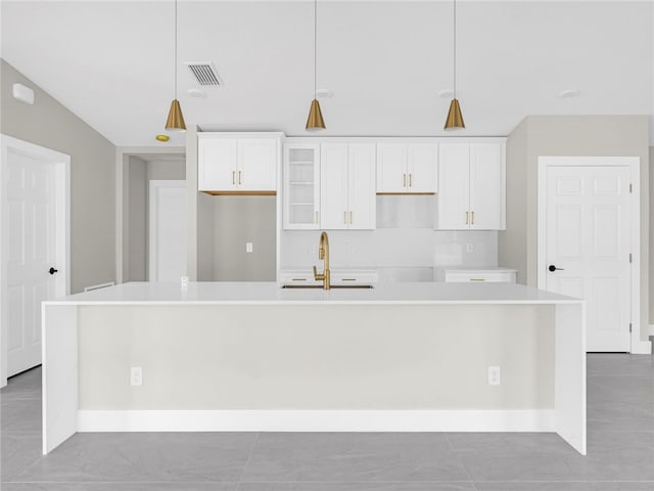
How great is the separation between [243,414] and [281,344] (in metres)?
0.48

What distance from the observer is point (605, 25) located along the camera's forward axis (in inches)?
128

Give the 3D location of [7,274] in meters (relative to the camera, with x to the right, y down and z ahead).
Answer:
(-2.67, 0.24, 3.69)

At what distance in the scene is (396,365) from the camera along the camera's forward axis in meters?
2.71

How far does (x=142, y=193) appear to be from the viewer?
5891 mm

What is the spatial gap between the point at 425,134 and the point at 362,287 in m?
2.51

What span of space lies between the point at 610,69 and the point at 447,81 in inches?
52.4

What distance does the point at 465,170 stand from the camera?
16.3 feet

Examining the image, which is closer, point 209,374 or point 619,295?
point 209,374

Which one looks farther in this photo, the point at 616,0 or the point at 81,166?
the point at 81,166

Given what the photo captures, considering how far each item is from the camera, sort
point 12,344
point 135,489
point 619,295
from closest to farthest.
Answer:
1. point 135,489
2. point 12,344
3. point 619,295

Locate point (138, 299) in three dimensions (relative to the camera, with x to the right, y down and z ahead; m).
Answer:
(-1.01, 0.29, 2.36)

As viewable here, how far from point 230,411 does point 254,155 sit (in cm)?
285

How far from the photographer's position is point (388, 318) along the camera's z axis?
2713 mm

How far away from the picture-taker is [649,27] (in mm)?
3273

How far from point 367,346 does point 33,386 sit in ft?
9.08

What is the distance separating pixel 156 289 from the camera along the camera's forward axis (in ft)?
9.05

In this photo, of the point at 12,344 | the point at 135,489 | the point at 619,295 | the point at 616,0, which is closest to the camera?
the point at 135,489

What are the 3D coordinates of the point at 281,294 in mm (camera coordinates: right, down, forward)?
(-267, 285, 2592)

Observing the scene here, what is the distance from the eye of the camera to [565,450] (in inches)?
95.5

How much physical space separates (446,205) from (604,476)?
3231mm

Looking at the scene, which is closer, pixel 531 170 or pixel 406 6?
pixel 406 6

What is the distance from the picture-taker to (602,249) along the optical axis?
14.7 ft
